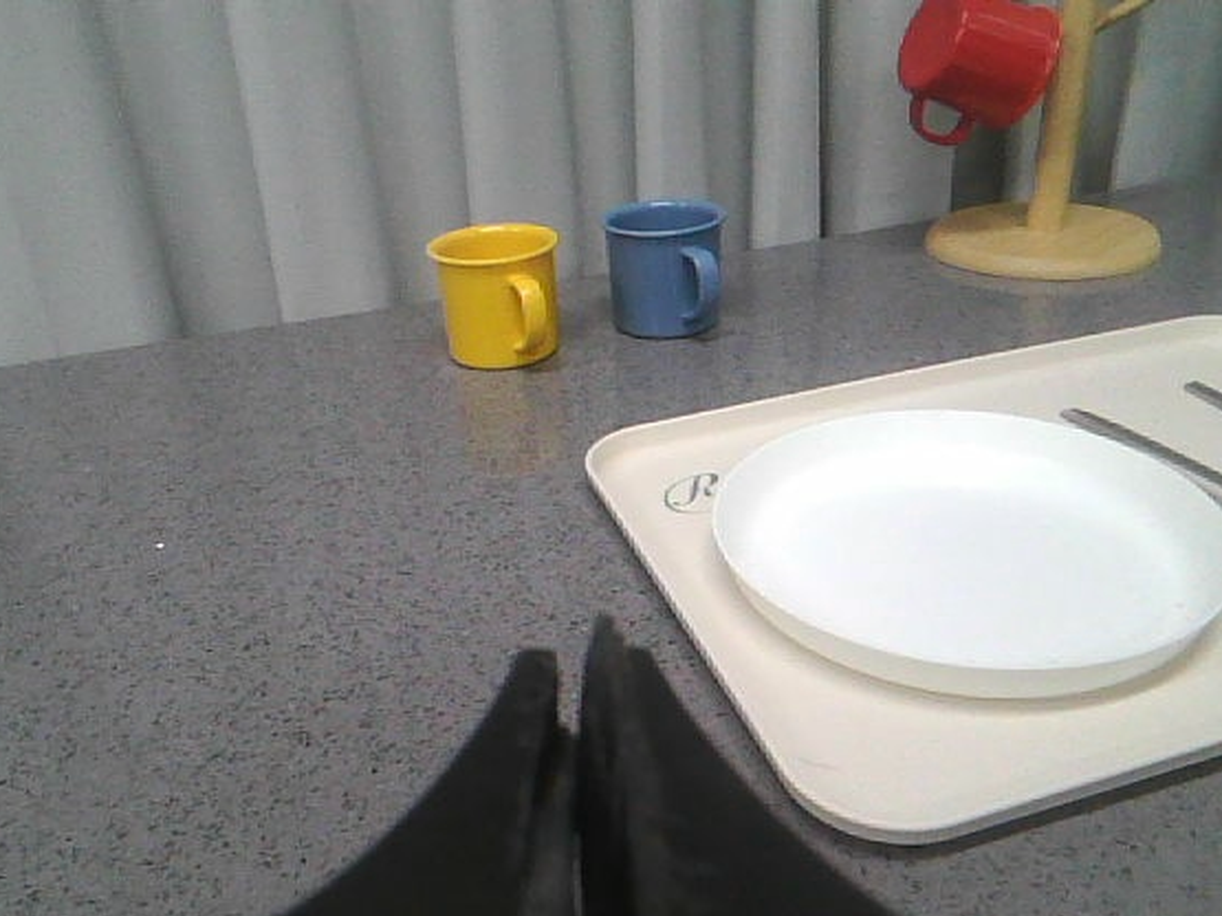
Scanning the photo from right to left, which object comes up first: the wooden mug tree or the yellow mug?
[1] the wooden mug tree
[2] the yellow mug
[1] the wooden mug tree
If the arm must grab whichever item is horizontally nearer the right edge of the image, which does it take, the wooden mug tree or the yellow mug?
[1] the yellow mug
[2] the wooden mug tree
[2] the wooden mug tree
